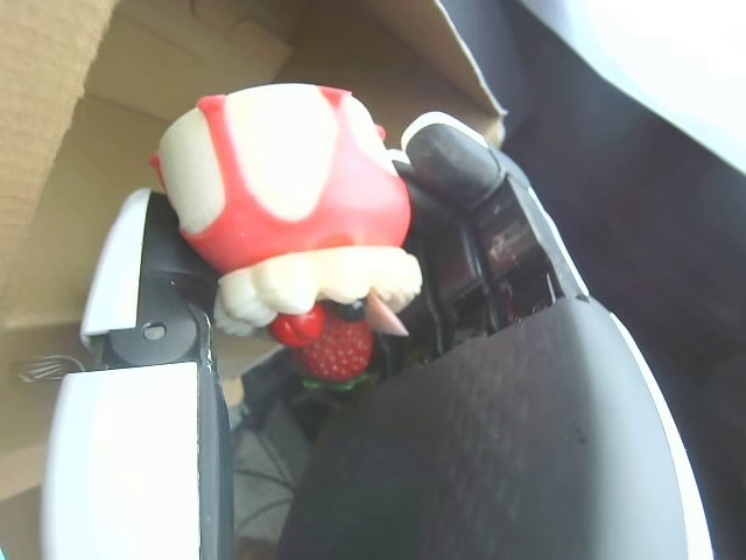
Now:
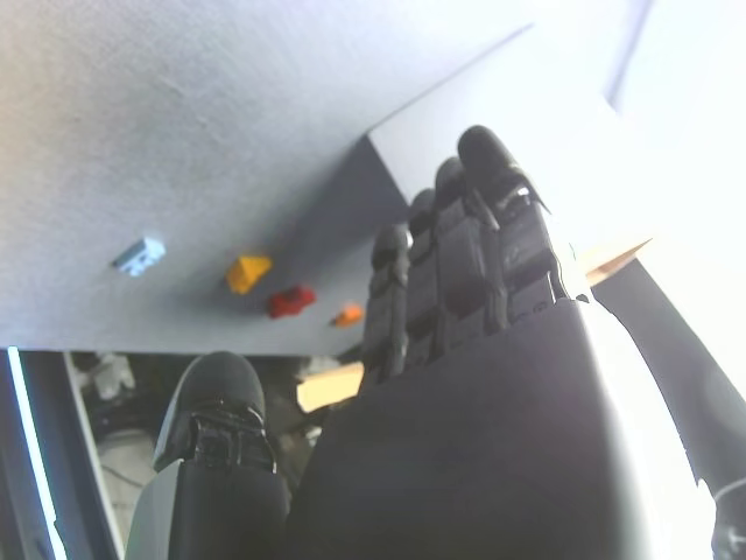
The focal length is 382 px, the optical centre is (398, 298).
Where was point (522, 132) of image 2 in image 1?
out of view
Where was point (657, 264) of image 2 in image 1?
[645, 81]
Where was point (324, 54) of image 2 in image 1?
out of view
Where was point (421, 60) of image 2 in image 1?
out of view
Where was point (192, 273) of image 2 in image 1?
out of view
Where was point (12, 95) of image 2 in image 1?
out of view
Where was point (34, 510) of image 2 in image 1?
out of view
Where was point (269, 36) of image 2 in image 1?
out of view
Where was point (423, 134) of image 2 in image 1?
out of view
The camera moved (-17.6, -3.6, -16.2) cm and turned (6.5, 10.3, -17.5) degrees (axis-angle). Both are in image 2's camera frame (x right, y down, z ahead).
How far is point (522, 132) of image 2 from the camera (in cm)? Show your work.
Same point in image 1: out of view, so can't triangulate
Estimated depth ~ 25.4 cm
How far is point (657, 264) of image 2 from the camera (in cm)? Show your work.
Same point in image 1: (645, 81)
Lens distortion: small
Corrected for the turn = (645, 81) rotated by (-6.5, -10.3, 17.5) degrees = (588, 214)
Parallax in x = 588 - 657 = -69 px
Pixels from centre = 588 - 398 = 190 px
Depth = (focal length * move right - pixels from centre * move ahead) / parallax = (382 * (-17.6) - 190 * (-16.2)) / (-69) = (-6723.2 - (-3078)) / (-69) = -3645.2 / (-69) = 52.8 cm
